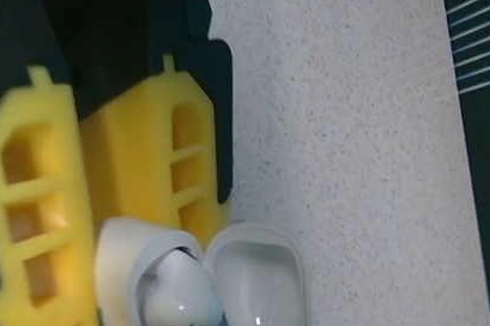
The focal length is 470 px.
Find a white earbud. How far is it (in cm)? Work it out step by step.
Position in the image: (181, 309)
Edge pixels: (141, 311), (212, 284)
Size in the image = √((212 − 141)² + (311 − 284)²) = 76 px
Actual size ≈ 1.5 cm
Depth = focal length × actual size ÷ size in the image = 470 × 1.5 ÷ 76 = 9.3 cm
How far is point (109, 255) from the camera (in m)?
0.092
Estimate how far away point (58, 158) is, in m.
0.084
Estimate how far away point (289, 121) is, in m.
0.464
